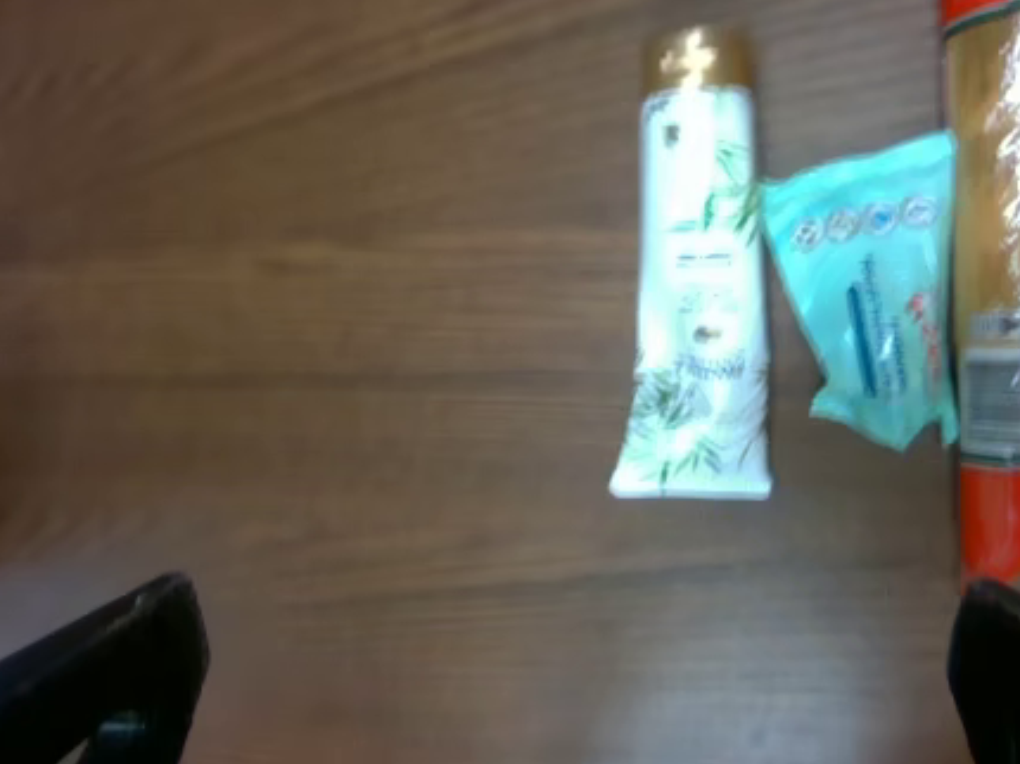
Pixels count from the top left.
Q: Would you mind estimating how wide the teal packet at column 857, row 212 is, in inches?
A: Maybe 2.5 inches.
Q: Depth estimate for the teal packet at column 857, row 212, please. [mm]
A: The camera is 325 millimeters from the teal packet at column 857, row 212.
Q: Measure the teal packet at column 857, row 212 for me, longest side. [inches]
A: Best guess, 4.7 inches.
